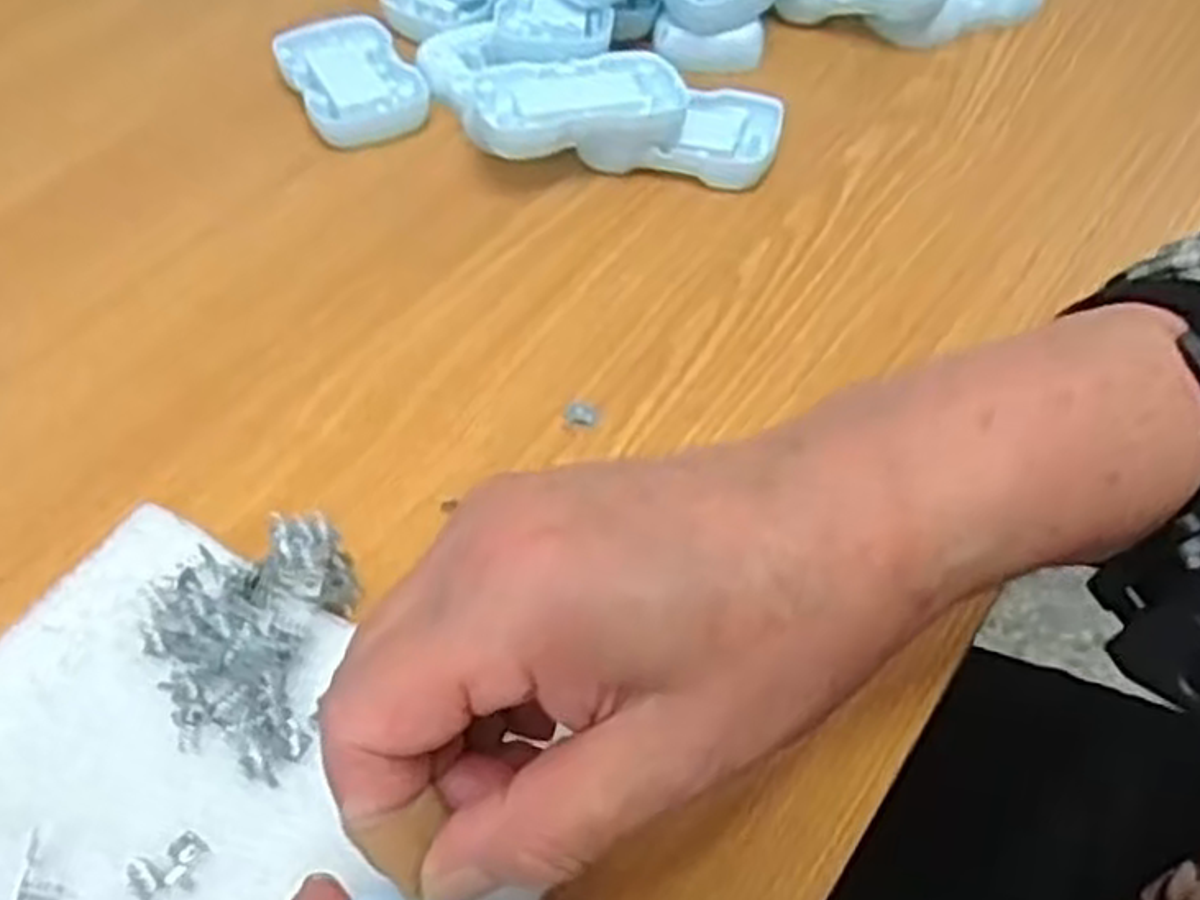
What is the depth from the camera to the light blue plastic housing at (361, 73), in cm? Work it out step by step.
Edge pixels: (319, 22), (391, 141)
Real size across the line of sight ≈ 6.6 cm
Apparent size = √((391 - 319)² + (141 - 22)²) = 139 px
Focal length ≈ 1140 px
Depth = focal length × real size / apparent size = 1140 × 6.6 / 139 = 54.1 cm
